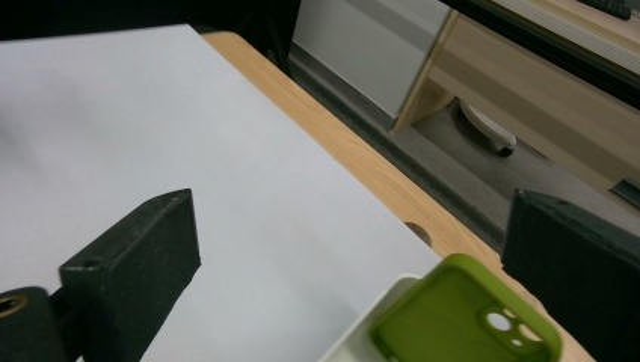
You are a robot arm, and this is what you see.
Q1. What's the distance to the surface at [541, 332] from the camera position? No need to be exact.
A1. About 17 centimetres from the camera.

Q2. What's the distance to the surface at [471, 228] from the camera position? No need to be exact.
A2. About 131 centimetres from the camera.

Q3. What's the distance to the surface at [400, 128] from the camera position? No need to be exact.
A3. About 164 centimetres from the camera.

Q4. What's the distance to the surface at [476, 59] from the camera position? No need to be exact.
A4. About 124 centimetres from the camera.

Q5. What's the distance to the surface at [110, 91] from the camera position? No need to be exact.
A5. About 44 centimetres from the camera.

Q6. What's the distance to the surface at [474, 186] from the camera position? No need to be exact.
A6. About 149 centimetres from the camera.

